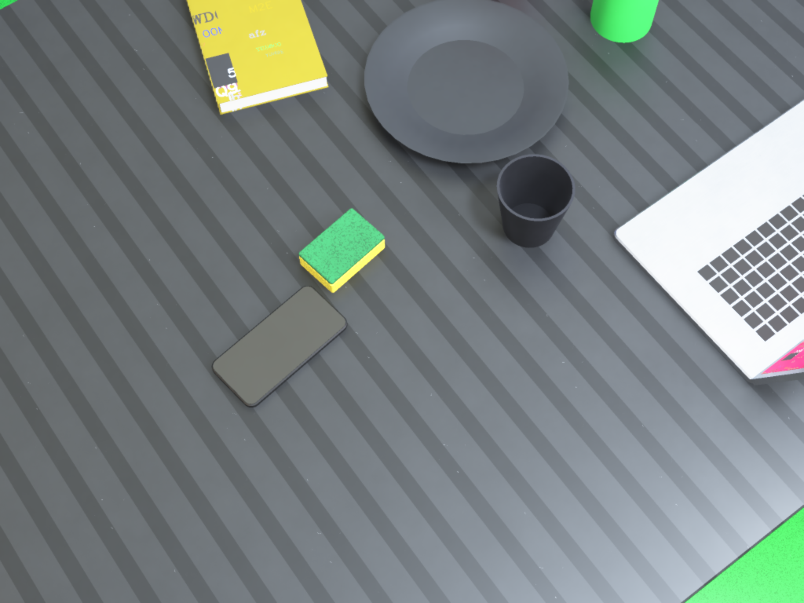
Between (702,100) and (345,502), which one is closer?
(345,502)

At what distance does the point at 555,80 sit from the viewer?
1454 mm

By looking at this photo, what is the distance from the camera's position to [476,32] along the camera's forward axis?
1.501 metres

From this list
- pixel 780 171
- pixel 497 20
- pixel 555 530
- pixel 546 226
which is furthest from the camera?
pixel 497 20

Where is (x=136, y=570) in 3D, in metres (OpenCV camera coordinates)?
(-0.275, 0.278, 1.201)

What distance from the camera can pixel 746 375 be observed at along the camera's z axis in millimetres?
1286

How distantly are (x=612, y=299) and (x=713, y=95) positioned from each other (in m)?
0.325

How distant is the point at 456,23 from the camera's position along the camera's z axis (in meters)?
1.503

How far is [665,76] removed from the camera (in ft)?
4.851

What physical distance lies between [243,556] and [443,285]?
0.381 m

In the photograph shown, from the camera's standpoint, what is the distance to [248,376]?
4.225 ft

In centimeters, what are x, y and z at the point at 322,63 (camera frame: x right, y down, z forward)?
(-10.0, -29.9, 145.9)

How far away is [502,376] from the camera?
129.6cm

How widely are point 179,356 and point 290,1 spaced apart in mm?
502

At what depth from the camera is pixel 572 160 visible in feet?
4.667

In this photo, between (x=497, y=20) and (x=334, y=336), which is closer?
(x=334, y=336)

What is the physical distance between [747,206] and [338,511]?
60.4cm
